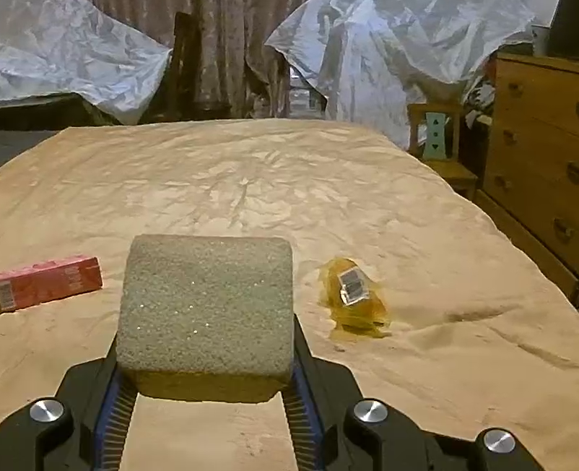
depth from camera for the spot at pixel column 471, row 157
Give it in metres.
1.897

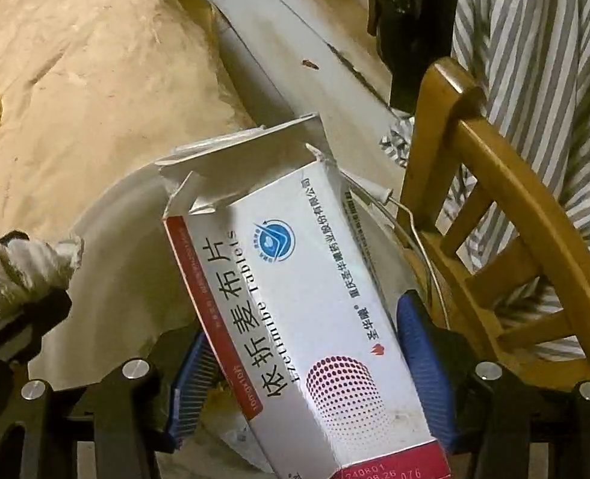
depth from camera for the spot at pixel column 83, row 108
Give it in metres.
0.301

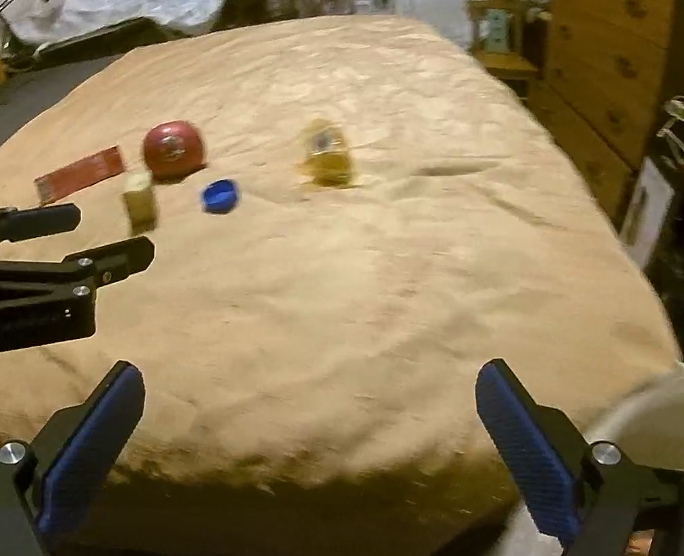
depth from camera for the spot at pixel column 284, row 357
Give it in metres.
0.276

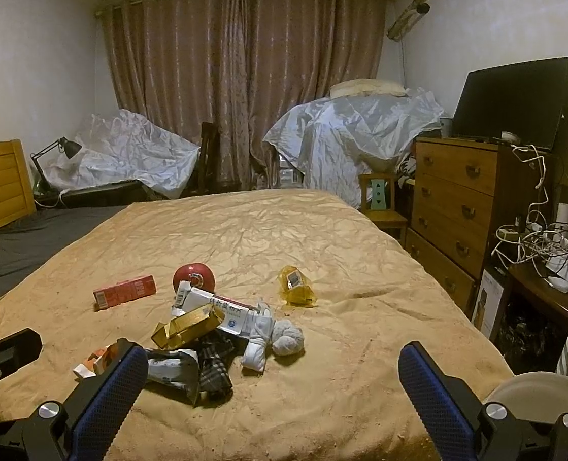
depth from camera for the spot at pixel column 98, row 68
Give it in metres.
2.331

